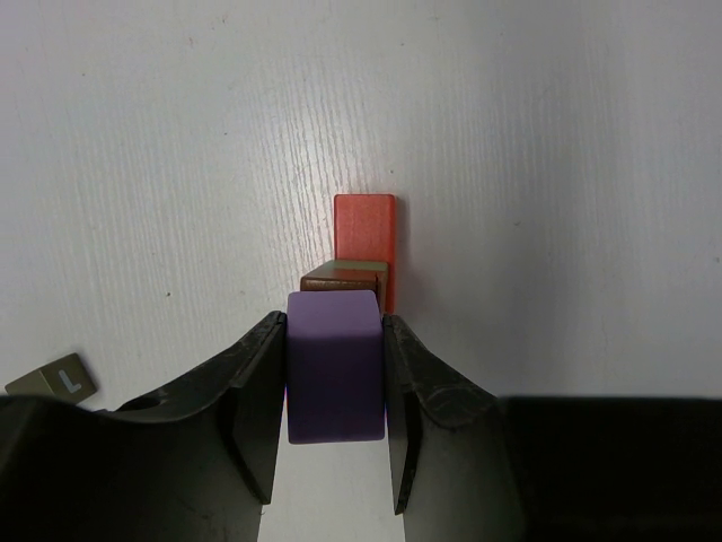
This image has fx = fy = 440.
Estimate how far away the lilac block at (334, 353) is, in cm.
14.2
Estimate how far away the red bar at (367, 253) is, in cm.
21.3
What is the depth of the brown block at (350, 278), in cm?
18.4
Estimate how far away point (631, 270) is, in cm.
23.0
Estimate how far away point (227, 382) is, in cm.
8.7
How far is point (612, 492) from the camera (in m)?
0.030
